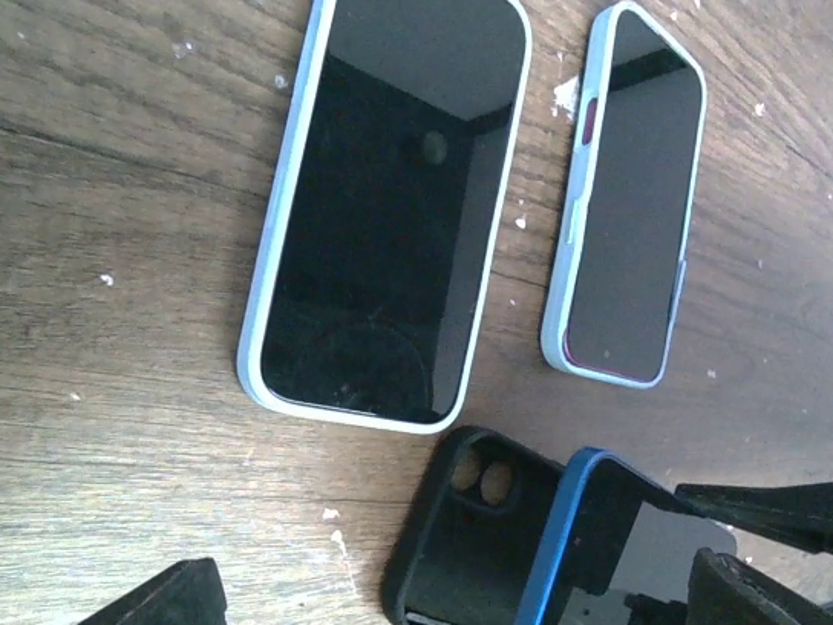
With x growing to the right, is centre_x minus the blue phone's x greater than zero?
no
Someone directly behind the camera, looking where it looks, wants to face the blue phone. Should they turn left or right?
right
